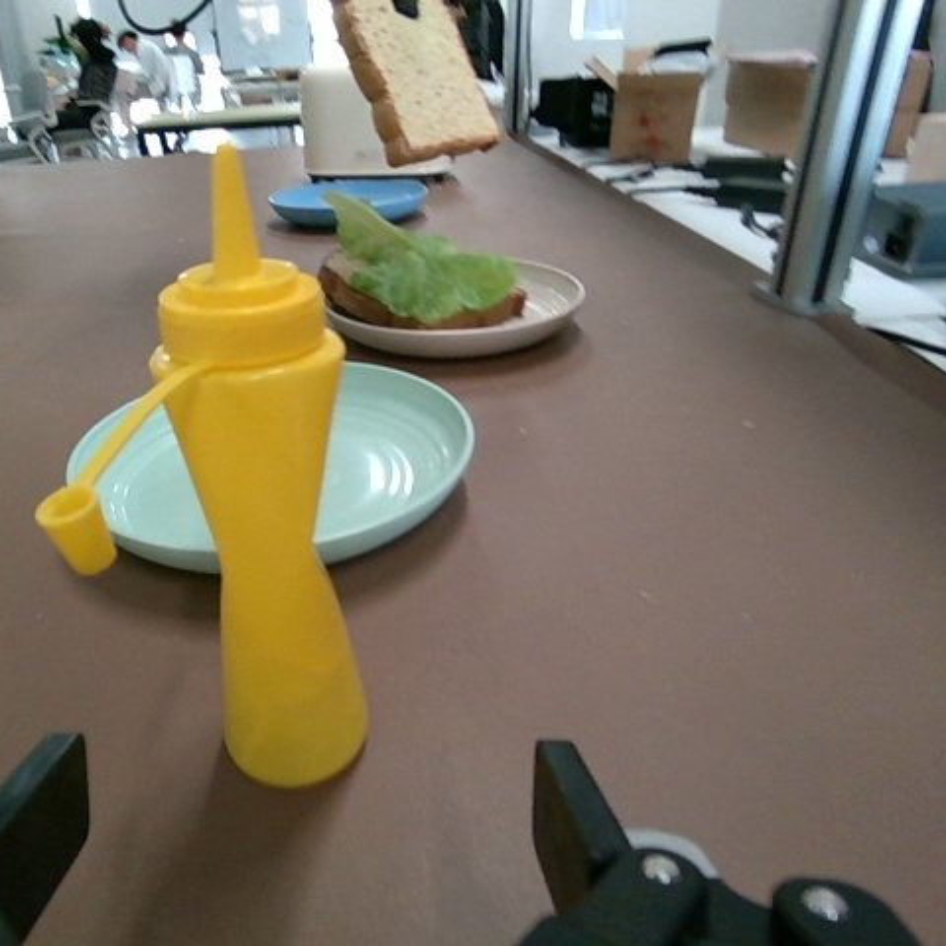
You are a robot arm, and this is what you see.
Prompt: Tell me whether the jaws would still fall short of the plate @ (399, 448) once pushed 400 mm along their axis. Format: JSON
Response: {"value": false}

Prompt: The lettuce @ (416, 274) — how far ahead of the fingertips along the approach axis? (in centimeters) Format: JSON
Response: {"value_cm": 40.0}

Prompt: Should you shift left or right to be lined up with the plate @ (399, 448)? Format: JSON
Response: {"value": "right"}

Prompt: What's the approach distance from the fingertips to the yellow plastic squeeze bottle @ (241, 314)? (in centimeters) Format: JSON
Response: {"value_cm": 1.4}

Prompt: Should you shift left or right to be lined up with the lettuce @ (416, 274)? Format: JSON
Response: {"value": "right"}

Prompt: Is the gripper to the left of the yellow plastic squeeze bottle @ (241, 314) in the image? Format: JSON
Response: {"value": false}

